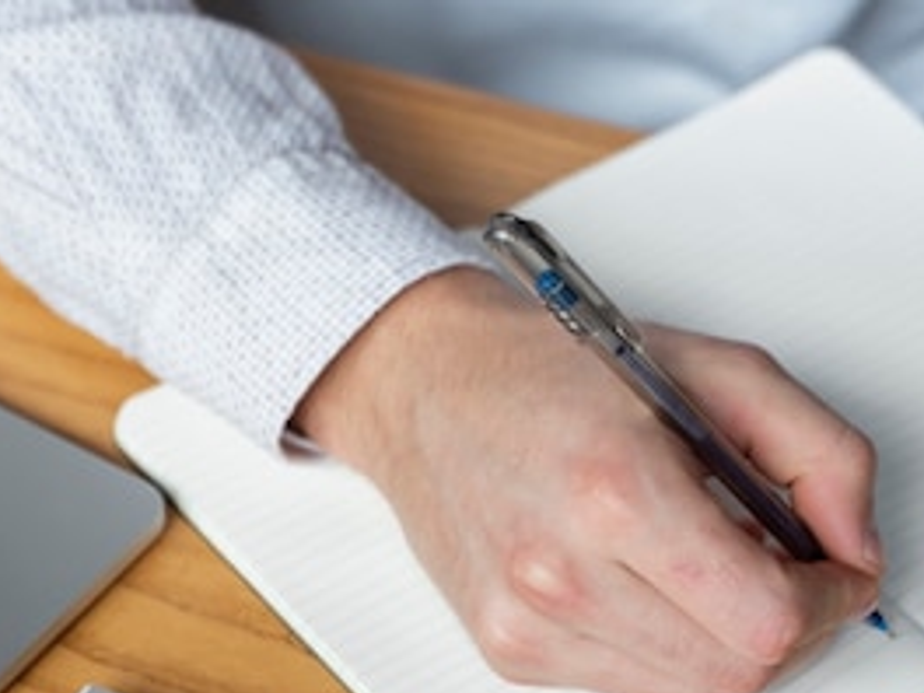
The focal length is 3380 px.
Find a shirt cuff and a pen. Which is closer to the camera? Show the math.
Shirt cuff: pixel (288, 285), depth ~ 81.1 cm
Pen: pixel (645, 376), depth ~ 73.7 cm
Compare the depths: 73.7 < 81.1
Closer: pen
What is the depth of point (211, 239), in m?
0.82
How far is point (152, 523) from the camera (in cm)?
79.4
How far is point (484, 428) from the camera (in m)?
0.78
